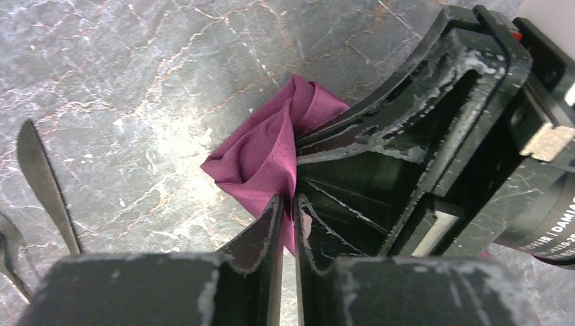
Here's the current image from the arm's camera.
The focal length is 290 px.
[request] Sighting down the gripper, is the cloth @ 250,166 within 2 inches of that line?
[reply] Yes
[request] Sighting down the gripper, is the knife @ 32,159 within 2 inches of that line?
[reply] No
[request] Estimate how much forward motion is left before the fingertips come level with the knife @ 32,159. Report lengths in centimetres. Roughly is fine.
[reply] 2 centimetres
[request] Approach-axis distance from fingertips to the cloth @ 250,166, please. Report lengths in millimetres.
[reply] 13 millimetres
